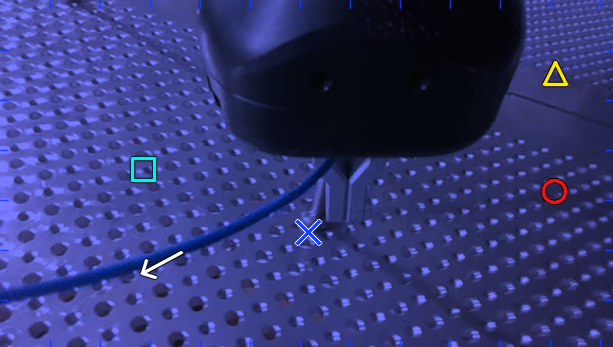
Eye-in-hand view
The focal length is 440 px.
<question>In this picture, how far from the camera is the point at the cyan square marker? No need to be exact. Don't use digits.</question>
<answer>twenty-eight centimetres</answer>
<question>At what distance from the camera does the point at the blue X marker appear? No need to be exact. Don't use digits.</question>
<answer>twenty-seven centimetres</answer>
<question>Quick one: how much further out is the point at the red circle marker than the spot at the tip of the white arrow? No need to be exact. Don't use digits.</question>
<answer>ten centimetres</answer>
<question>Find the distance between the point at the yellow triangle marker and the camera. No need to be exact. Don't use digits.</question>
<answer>forty-five centimetres</answer>
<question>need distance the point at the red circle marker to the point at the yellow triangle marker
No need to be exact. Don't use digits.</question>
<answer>eighteen centimetres</answer>
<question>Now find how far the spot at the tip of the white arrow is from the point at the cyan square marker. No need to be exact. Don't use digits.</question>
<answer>eight centimetres</answer>
